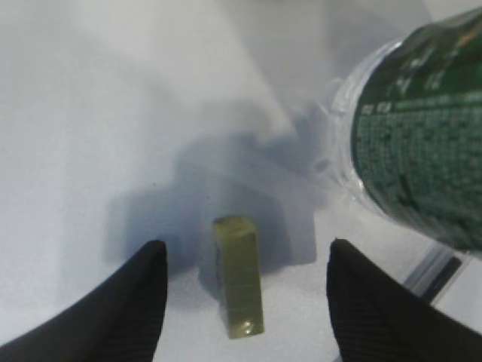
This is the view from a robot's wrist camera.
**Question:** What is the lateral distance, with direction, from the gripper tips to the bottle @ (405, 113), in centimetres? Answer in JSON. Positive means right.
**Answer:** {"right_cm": 3.1}

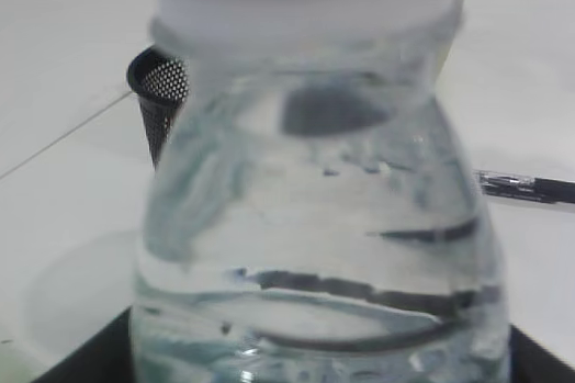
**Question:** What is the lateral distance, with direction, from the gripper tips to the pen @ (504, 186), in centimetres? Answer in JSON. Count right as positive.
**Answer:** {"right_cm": 11.2}

